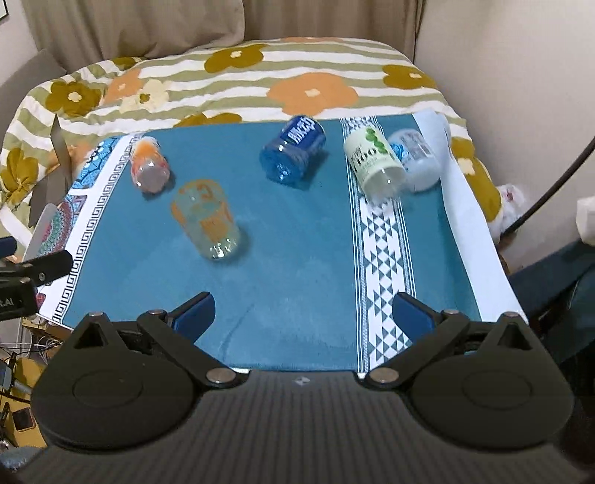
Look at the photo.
(1) what's the gap in depth from the spot at <185, 328> to the spot at <247, 254>
Answer in cm. A rough figure will do. Answer in JSON.
Solution: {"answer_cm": 23}
(2) Estimate the real-world distance between the spot at <528, 166> and the spot at <185, 328>. Answer in cm. A rough figure will do. Answer in JSON.
Solution: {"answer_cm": 90}
(3) what depth is the spot at <441, 257> at
Answer in cm. A rough figure will do. Answer in JSON.
Solution: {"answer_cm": 31}
(4) At what distance from the camera does the spot at <528, 166> appear in cm? A rough figure will do. Answer in JSON.
Solution: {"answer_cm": 59}
(5) Would the spot at <176, 30> be farther from the viewpoint than the spot at <238, 215>? Answer in JSON.
Solution: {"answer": true}
